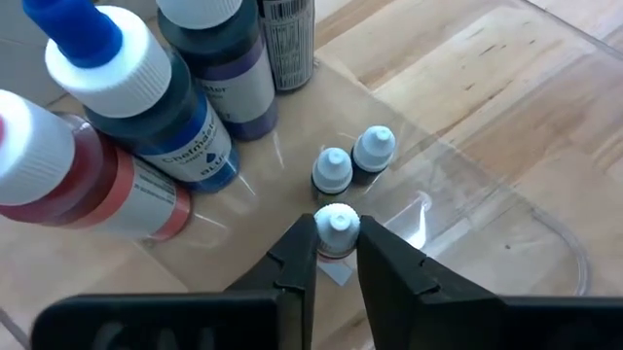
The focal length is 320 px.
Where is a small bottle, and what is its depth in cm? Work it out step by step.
Pixel: (338, 231)
Opposite edges: (336, 203), (336, 259)
Size in the image = 259 - 203 = 56 px
Actual size ≈ 1.8 cm
Distance from the camera = focal length · actual size / size in the image = 320 · 1.8 / 56 = 10.3 cm
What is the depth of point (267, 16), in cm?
12.7
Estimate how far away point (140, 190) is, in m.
0.115
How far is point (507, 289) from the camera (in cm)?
15.9
